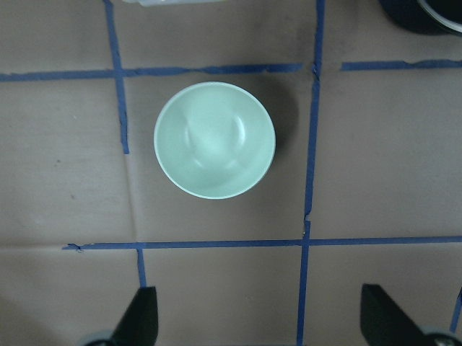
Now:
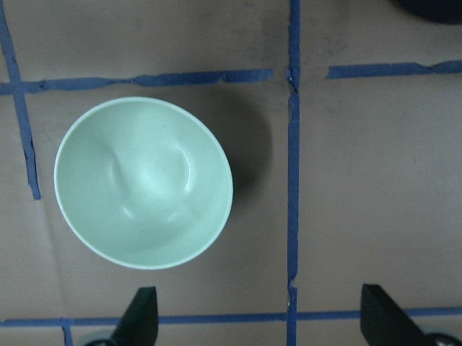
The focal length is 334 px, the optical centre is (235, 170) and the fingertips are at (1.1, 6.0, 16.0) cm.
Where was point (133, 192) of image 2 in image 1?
[198, 149]
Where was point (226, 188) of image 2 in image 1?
[269, 145]
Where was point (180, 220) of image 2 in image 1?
[231, 169]
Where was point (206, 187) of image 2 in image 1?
[252, 146]
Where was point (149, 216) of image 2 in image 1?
[209, 165]
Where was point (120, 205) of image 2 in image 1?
[192, 157]
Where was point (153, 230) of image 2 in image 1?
[212, 175]
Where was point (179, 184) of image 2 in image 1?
[231, 143]
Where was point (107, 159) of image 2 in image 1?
[183, 125]
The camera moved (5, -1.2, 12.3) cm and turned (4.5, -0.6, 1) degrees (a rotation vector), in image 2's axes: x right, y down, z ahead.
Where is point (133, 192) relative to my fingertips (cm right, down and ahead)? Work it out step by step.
Match in image 1: (198, 149)
Lens distortion: small
Corrected for the turn = (198, 149) rotated by (-4.5, 0.6, -1) degrees = (201, 176)
Shift in x = 201 - 133 = 68 px
Pixels from centre = 201 - 235 = -34 px
Depth = (focal length * move right - pixels from centre * move ahead) / shift = (334 * 5 - (-34) * 12.3) / 68 = (1670 - (-418.2)) / 68 = 2088.2 / 68 = 30.7 cm
Right of the camera = (x - centre x) * depth / focal length = (133 - 235) * 30.7 / 334 = -9.4 cm
Down from the camera = (y - centre y) * depth / focal length = (192 - 170) * 30.7 / 334 = 2.0 cm
From the fingertips = (right, down, depth) - fingertips = (-9.4, 2.0, 30.7) - (1.1, 6.0, 16.0) = (-10.5, -4.0, 14.7) cm
Between the fingers? no
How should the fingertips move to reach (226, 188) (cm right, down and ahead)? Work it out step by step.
Match in image 1: (269, 145)
Lens distortion: small
Corrected for the turn = (269, 145) rotated by (-4.5, 0.6, -1) degrees = (272, 171)
Shift in x = 272 - 226 = 46 px
Pixels from centre = 272 - 235 = 37 px
Depth = (focal length * move right - pixels from centre * move ahead) / shift = (334 * 5 - 37 * 12.3) / 46 = (1670 - 455.1) / 46 = 1214.9 / 46 = 26.4 cm
Right of the camera = (x - centre x) * depth / focal length = (226 - 235) * 26.4 / 334 = -0.7 cm
Down from the camera = (y - centre y) * depth / focal length = (188 - 170) * 26.4 / 334 = 1.4 cm
From the fingertips = (right, down, depth) - fingertips = (-0.7, 1.4, 26.4) - (1.1, 6.0, 16.0) = (-1.8, -4.6, 10.4) cm
Between the fingers? no
